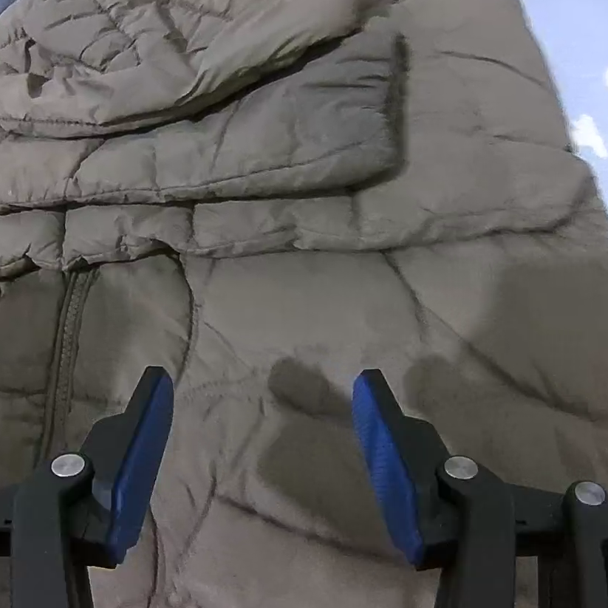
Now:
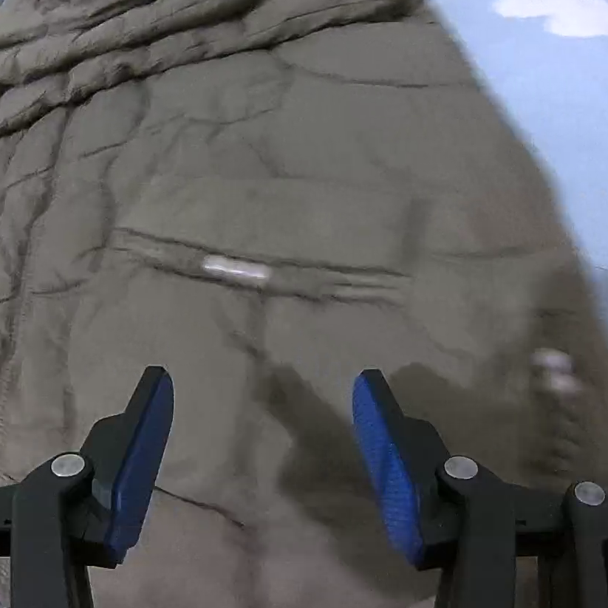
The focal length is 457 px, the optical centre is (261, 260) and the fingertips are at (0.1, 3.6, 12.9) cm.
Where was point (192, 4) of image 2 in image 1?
[282, 164]
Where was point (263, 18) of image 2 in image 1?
[390, 207]
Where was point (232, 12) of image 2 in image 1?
[342, 186]
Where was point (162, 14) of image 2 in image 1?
[224, 169]
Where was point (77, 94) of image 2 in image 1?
[80, 263]
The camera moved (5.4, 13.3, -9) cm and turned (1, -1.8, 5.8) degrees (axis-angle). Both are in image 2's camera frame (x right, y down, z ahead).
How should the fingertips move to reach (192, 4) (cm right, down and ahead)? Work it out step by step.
Match in image 1: (282, 164)
Lens distortion: too large to triangulate
Estimated depth ~ 26.2 cm
Right of the camera ~ -4.5 cm
Down from the camera ~ -16.7 cm
Offset = (right, down, depth) - fingertips = (-4.5, -16.7, 26.2) - (0.1, 3.6, 12.9) = (-4.6, -20.3, 13.3) cm
Is that point where the fingertips would close? no
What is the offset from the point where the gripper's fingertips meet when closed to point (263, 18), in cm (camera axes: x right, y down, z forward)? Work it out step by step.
Match in image 1: (390, 207)
Lens distortion: too large to triangulate
Estimated depth ~ 26.5 cm
Right of the camera ~ 0.1 cm
Down from the camera ~ -15.6 cm
Offset = (right, down, depth) - fingertips = (0.1, -15.6, 26.5) - (0.1, 3.6, 12.9) = (0.0, -19.2, 13.6) cm
Is that point where the fingertips would close? no
